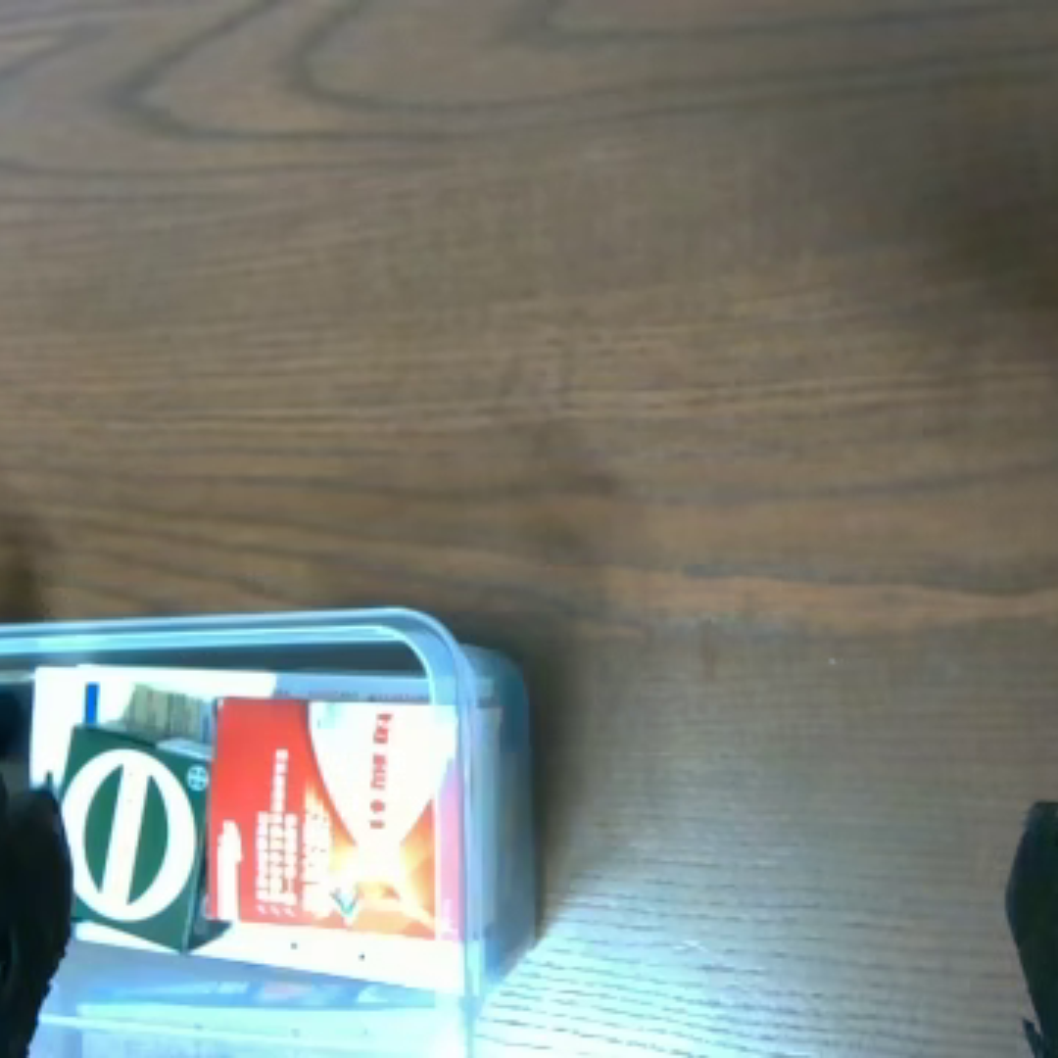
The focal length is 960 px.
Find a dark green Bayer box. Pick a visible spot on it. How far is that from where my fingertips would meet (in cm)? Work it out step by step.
Where the fingertips would meet: at (536, 875), depth: about 9.5 cm
Dark green Bayer box: at (130, 780), depth: about 32.0 cm
Forward = object depth - fingertip depth = 32.0 - 9.5 = 22.5 cm
Right of the fingertips: about -13.7 cm
Down from the fingertips: about 5.1 cm
Total distance = sqrt(forward^2 + right^2 + down^2) = sqrt(22.5^2 + (-13.7)^2 + 5.1^2) = 26.8 cm
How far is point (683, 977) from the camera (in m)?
0.313
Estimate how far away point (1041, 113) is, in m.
0.315
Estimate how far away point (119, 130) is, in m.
0.437
